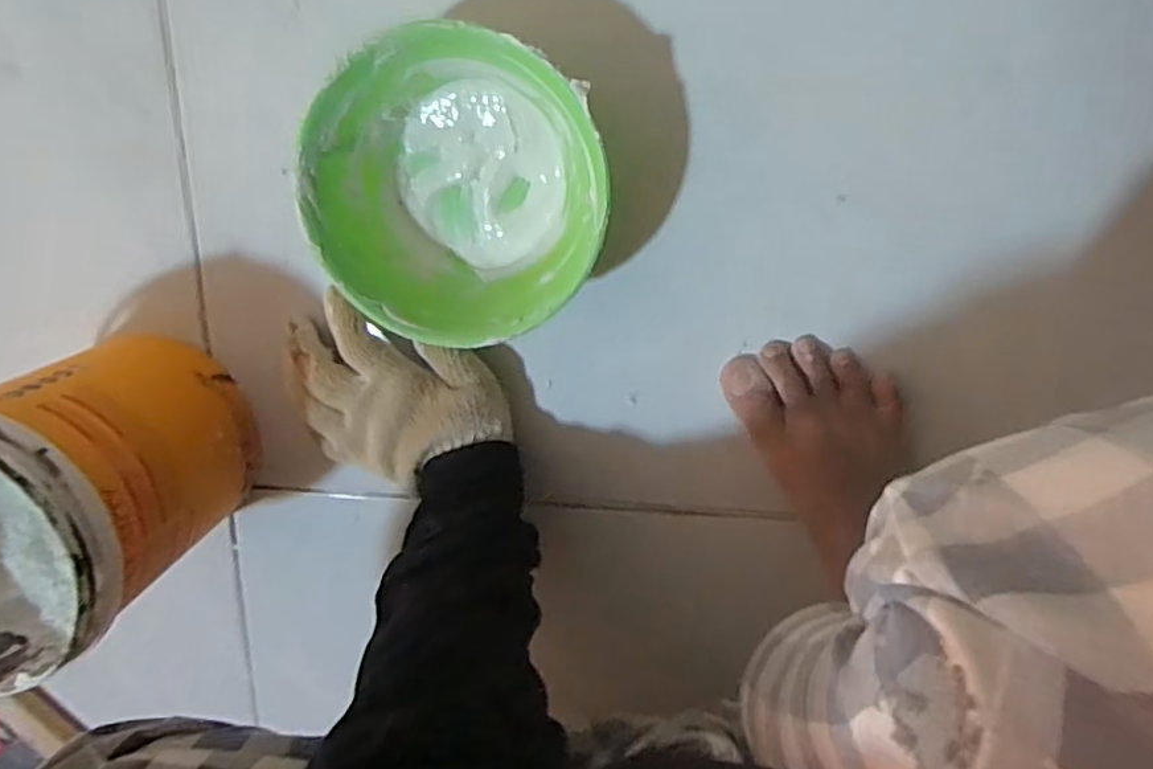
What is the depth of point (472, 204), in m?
0.392
